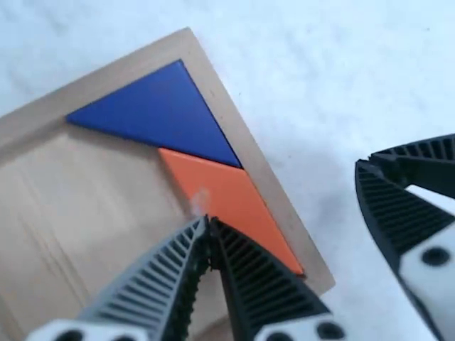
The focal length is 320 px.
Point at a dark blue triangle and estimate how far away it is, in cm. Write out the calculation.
Position in the image: (160, 110)
Edges: (153, 145), (174, 62)
Span in the image = √((174 − 153)² + (145 − 62)²) = 86 px
Physical span ≈ 3.3 cm
Depth = focal length × physical span / span in the image = 320 × 3.3 / 86 = 12.3 cm
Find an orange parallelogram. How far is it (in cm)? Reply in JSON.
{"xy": [234, 200], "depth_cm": 12.5}
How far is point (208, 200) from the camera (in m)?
0.124
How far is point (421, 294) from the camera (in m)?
0.073
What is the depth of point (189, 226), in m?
0.112
